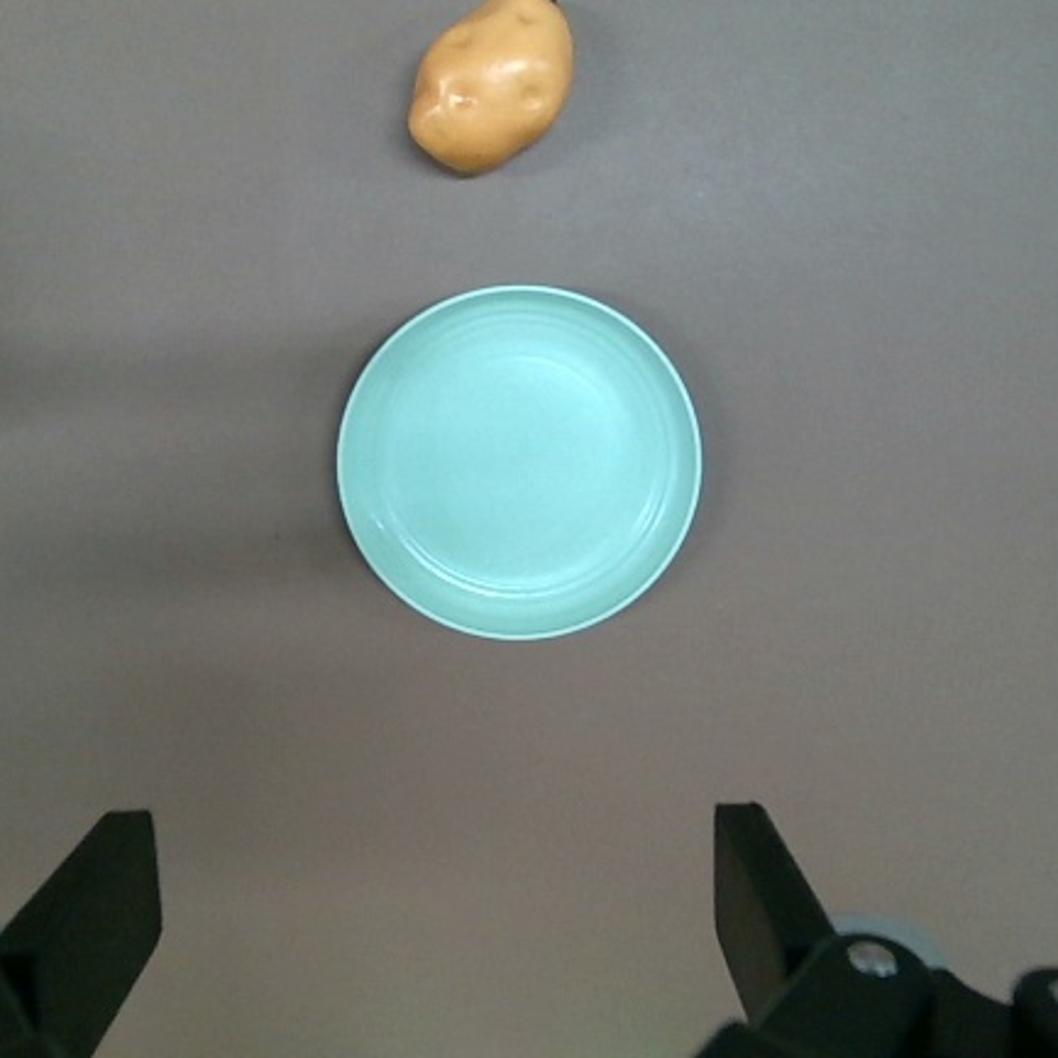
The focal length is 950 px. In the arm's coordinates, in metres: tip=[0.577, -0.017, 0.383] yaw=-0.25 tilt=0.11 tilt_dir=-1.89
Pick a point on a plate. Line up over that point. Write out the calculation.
Plate: pixel (519, 448)
Spot straight below the gripper: (494, 411)
Offset right in the picture: about 0.012 m
Offset up in the picture: about -0.021 m
Picture right, in the arm's axes = (cos(yaw), sin(yaw)) = (cos(-0.25), sin(-0.25)) = (0.969, -0.247)
Picture up, in the arm's axes = (-sin(yaw), cos(yaw)) = (0.247, 0.969)
Move = offset right * picture right + offset up * picture up = 0.012 * (0.969, -0.247) + (-0.021) * (0.247, 0.969) = (0.006, -0.023) m
Target = tip + move = (0.577, -0.017) + (0.006, -0.023) = (0.583, -0.040) m
Length of the move = sqrt(0.006^2 + (-0.023)^2) = 0.024 m
Already lined up (within 0.02 m)? 0.024 >= 0.02, so no
